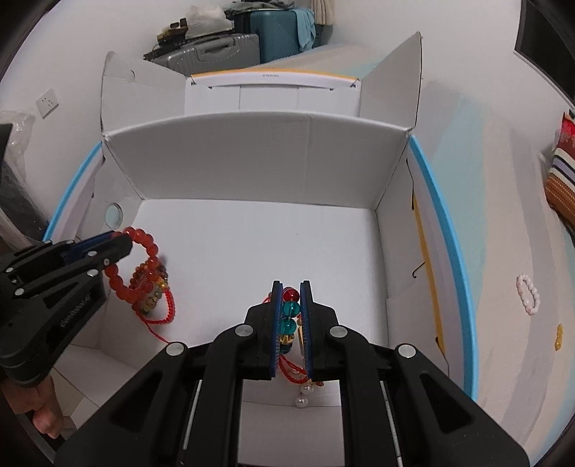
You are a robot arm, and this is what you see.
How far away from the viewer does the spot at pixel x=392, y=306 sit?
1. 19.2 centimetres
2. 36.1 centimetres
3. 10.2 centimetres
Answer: 1. 19.2 centimetres
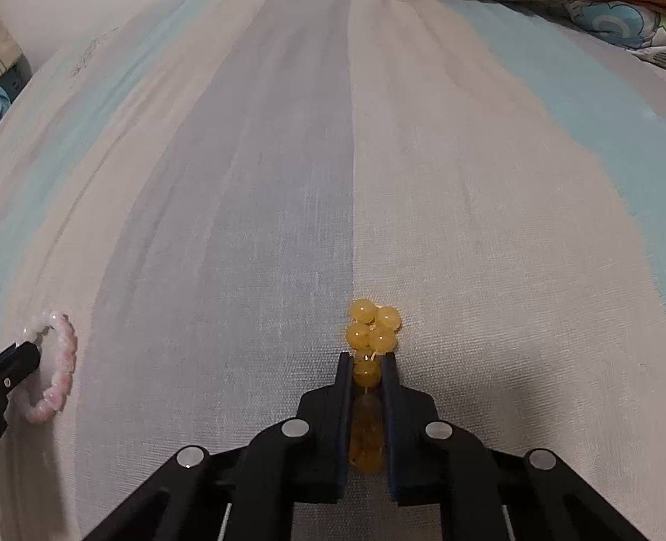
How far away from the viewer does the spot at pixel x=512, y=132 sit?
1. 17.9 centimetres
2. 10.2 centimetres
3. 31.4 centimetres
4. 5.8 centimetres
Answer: 1. 17.9 centimetres
